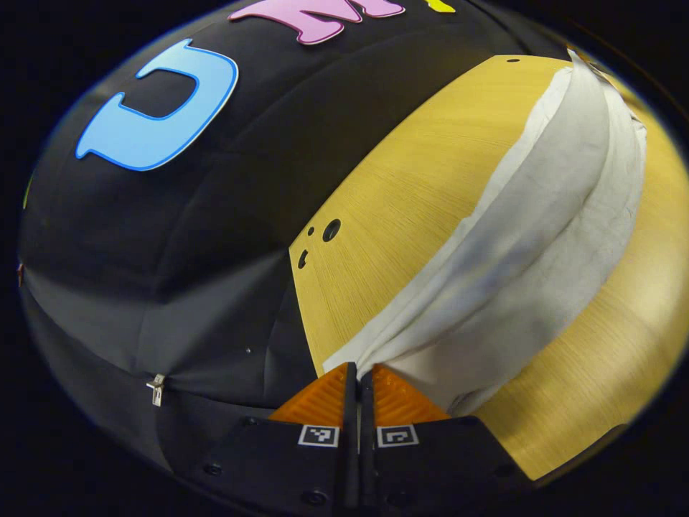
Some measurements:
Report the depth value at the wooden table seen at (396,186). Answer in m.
About 0.384 m from the camera.

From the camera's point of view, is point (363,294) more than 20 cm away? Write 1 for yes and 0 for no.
1

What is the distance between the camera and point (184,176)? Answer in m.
Somewhere near 0.327 m.

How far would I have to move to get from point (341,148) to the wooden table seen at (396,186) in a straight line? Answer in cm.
19.2 cm

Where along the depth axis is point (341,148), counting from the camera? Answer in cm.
It's about 47.0 cm away.

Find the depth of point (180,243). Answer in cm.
Approximately 40.1 cm.

